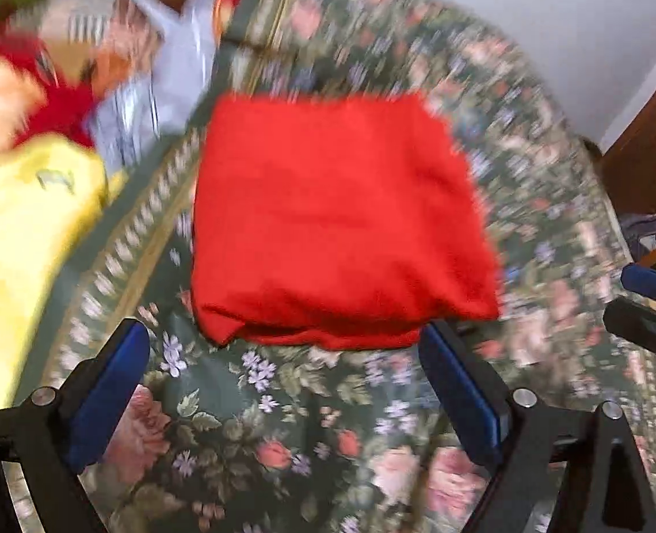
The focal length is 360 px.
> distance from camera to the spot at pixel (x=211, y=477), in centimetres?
17.9 centimetres, roughly.
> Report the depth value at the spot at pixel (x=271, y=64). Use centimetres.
Its depth is about 37.6 centimetres.
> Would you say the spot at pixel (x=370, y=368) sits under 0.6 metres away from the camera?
yes
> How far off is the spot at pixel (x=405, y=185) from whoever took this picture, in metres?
I'd say 0.289 metres.
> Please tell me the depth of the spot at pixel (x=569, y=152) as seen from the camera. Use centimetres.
Estimated at 53.0 centimetres.
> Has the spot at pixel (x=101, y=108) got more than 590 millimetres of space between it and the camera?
no
